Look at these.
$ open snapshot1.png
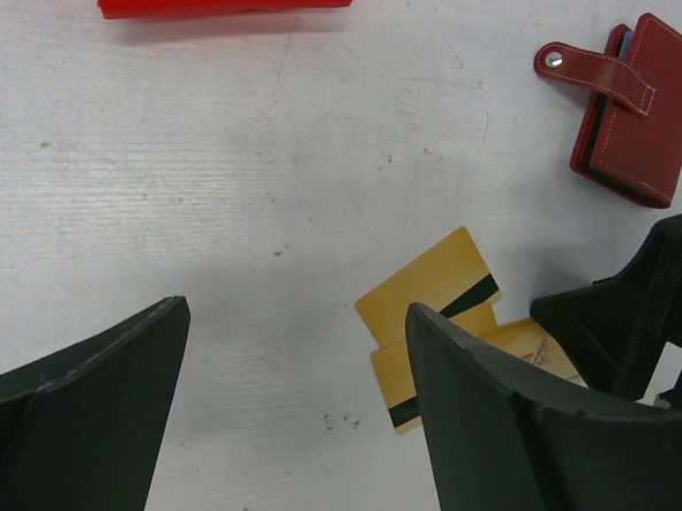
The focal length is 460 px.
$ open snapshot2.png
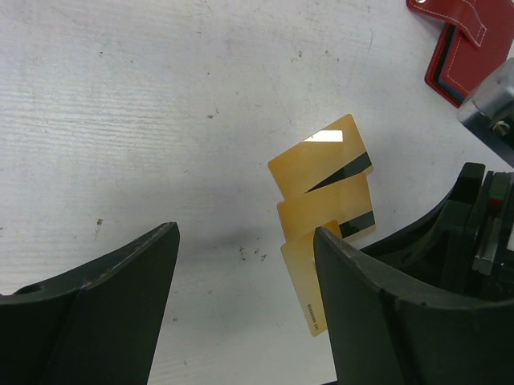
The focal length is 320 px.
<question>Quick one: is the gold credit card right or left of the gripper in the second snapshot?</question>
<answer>Right</answer>
